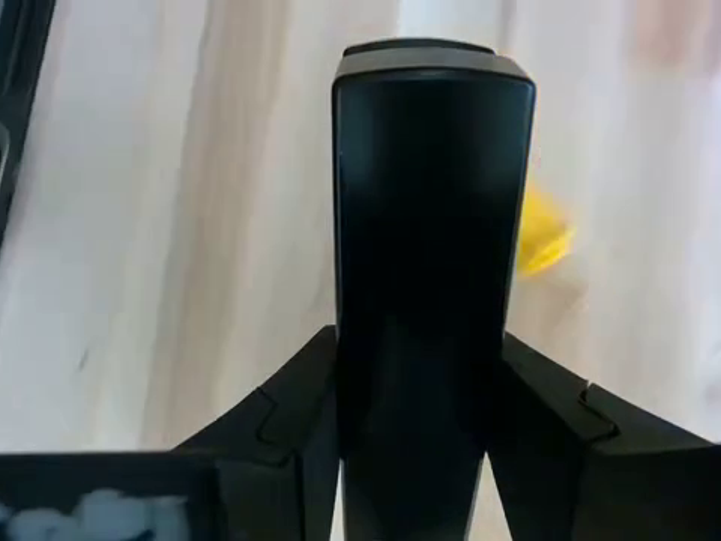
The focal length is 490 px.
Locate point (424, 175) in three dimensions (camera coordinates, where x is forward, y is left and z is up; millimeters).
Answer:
(72, -10, 14)

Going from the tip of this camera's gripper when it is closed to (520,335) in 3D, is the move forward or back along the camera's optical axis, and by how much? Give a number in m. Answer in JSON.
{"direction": "forward", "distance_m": 0.076}

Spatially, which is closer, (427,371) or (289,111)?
(427,371)

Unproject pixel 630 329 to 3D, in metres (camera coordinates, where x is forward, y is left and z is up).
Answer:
(0.184, -0.103, -0.023)

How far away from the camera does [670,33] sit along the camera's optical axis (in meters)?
0.19

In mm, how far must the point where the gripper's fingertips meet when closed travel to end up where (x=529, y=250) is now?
78

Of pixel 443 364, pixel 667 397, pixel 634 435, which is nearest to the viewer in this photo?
pixel 634 435

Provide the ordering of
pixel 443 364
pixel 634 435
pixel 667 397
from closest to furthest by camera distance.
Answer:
pixel 634 435
pixel 443 364
pixel 667 397

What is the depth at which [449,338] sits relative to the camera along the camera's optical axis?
8.3 cm

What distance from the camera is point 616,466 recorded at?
5.5 centimetres

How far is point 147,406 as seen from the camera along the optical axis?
0.19 metres

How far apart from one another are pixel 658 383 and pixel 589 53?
13.2 centimetres

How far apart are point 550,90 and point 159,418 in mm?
198

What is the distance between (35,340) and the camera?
0.19 metres

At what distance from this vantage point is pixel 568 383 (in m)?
0.08

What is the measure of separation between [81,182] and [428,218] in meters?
0.17

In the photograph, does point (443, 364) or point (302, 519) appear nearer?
point (302, 519)

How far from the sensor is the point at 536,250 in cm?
16.5

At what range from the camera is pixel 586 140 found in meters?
0.19

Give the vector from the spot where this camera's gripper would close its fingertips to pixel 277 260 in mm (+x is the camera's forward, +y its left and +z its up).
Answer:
(81, 45, 22)

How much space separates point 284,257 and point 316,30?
0.09 meters

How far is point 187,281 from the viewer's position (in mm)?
191

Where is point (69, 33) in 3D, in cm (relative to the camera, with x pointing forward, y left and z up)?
(20.0, 11.8, 9.7)

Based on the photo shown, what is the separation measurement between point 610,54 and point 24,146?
0.779 feet

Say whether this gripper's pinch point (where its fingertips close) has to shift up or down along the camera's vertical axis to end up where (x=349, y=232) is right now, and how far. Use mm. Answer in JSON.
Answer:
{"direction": "up", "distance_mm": 24}

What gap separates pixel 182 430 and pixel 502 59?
17.2cm

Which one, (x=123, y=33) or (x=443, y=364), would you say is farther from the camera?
(x=123, y=33)
